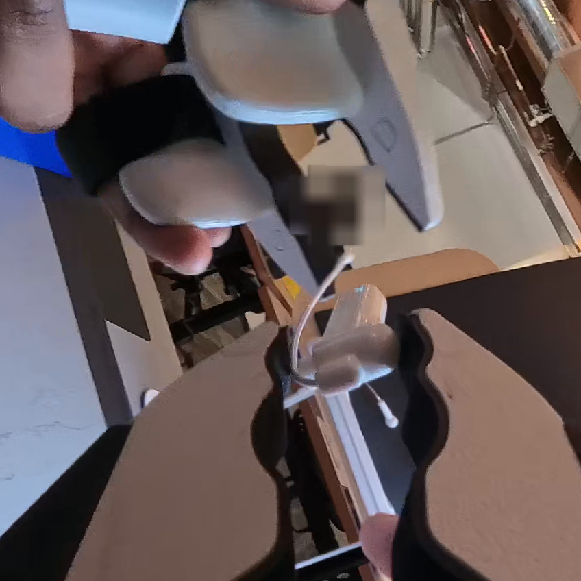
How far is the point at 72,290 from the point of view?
1.500 feet

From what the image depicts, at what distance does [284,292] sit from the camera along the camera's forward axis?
202.6 cm

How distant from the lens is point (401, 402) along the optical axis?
0.477 meters

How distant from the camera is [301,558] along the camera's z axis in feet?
10.319

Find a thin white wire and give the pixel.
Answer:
[351,346]
